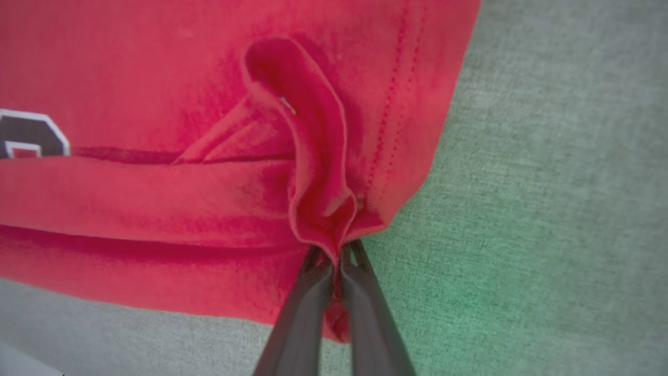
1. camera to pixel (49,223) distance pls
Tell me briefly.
107 millimeters from the camera.
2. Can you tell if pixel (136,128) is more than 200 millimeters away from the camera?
Nope
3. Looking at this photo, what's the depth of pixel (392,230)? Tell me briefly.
That's 88 millimeters.
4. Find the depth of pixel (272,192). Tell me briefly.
Roughly 88 millimeters.
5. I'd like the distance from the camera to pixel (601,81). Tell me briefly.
67 millimeters.
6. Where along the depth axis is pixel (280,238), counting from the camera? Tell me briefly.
Close to 93 millimeters.
